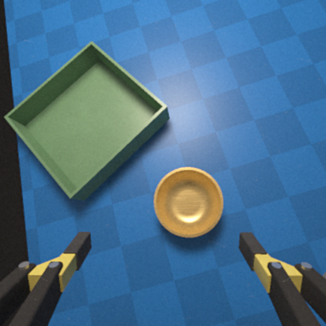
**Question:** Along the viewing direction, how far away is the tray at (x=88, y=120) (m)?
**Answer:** approximately 0.314 m

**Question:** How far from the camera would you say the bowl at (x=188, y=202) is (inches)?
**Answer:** approximately 10.4 in

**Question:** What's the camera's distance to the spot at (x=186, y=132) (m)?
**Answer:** approximately 0.293 m

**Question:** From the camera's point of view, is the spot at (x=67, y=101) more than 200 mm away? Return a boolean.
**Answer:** true

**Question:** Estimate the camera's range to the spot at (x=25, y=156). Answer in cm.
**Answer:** approximately 31.6 cm

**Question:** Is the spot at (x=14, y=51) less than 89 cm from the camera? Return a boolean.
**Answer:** true

